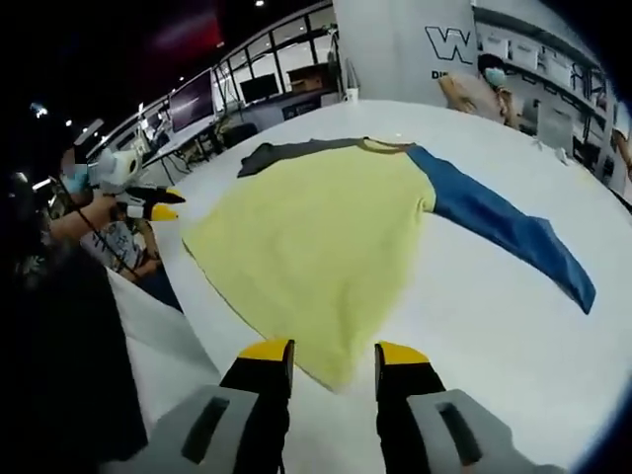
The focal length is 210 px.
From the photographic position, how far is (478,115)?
0.848 metres

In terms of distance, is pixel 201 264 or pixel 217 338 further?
pixel 201 264

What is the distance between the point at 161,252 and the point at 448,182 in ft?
1.715

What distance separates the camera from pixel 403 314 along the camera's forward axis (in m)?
0.169

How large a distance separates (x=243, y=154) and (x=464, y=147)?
628mm

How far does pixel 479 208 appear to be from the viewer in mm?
231

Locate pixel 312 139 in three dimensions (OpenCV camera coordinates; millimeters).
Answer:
(-36, -283, 500)

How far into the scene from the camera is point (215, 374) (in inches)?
5.97

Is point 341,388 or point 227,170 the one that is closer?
point 341,388

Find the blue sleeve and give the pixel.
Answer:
(509, 233)

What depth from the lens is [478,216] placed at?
22.6 cm

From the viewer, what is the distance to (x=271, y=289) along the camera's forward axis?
210 mm

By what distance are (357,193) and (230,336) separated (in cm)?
25.2

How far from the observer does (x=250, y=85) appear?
6.810 feet

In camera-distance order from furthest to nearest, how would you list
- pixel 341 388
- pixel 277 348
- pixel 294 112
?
1. pixel 294 112
2. pixel 341 388
3. pixel 277 348

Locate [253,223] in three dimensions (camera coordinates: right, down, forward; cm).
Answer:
(-10.8, -3.4, 29.4)

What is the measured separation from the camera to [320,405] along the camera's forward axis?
127 millimetres

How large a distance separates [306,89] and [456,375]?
2.734m
